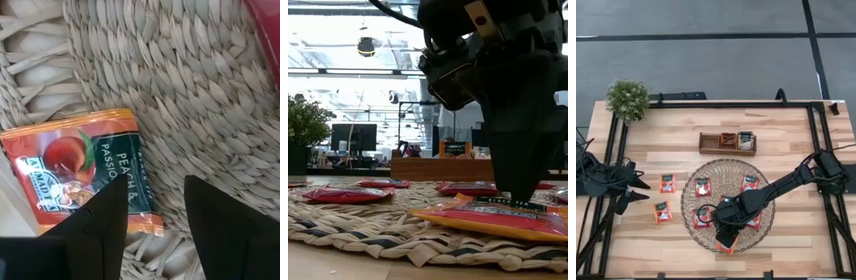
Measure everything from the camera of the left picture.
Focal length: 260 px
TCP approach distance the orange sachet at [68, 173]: 0.6 in
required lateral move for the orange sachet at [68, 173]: left
